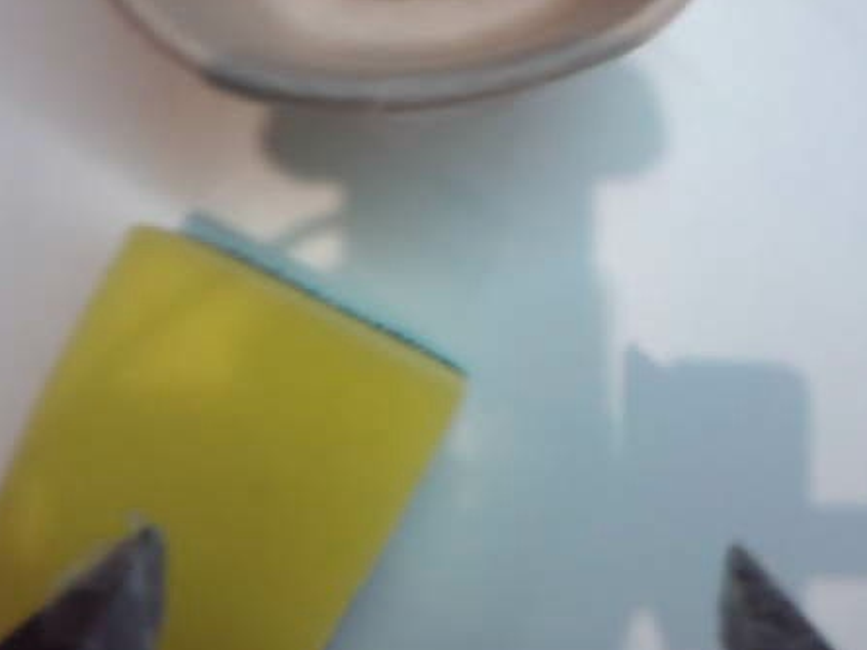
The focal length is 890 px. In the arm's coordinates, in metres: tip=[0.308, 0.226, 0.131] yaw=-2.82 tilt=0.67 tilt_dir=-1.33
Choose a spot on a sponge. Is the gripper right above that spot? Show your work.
Sponge: at (225, 410)
Going straight down, the gripper lands at: (460, 430)
Offset right in the picture ≈ -0.042 m
Offset up in the picture ≈ 0.008 m
Picture right, in the arm's axes = (cos(yaw), sin(yaw)) = (cos(-2.82), sin(-2.82)) = (-0.949, -0.316)
Picture up, in the arm's axes = (-sin(yaw), cos(yaw)) = (0.316, -0.949)
Move = offset right · picture right + offset up · picture up = -0.042 · (-0.949, -0.316) + 0.008 · (0.316, -0.949) = (0.042, 0.006) m
New position = tip + move = (0.308, 0.226) + (0.042, 0.006) = (0.350, 0.232) m
Distance to move = √(0.042² + 0.006²) = 0.042 m
Lined up (within 0.02 m)? 0.042 ≥ 0.02, so no
